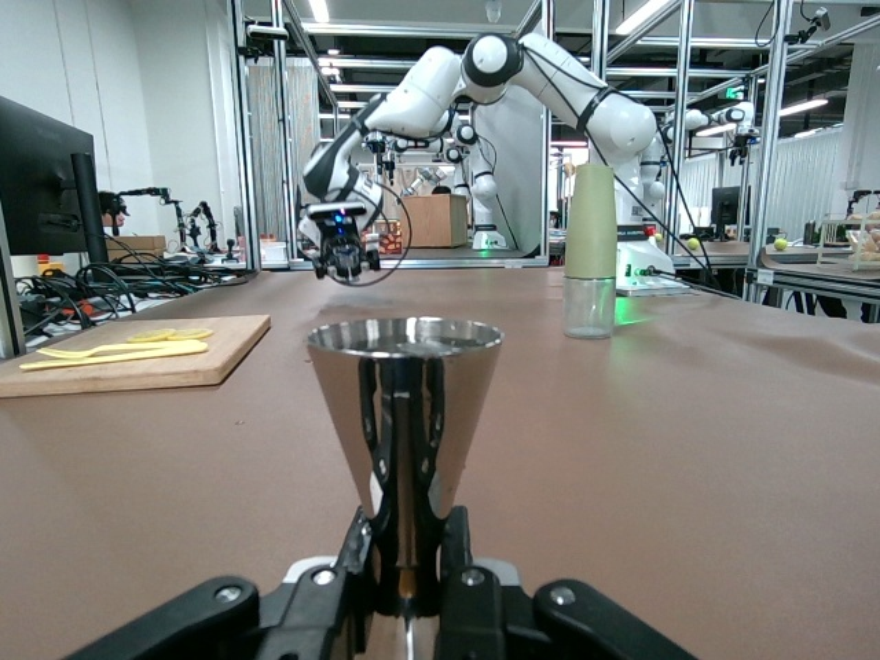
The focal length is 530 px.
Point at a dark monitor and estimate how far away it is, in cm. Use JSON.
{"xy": [50, 205], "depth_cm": 119.2}
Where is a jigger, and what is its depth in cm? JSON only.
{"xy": [404, 381], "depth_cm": 10.9}
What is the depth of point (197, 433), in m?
0.413
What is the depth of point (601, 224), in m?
0.705
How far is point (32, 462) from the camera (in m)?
0.364
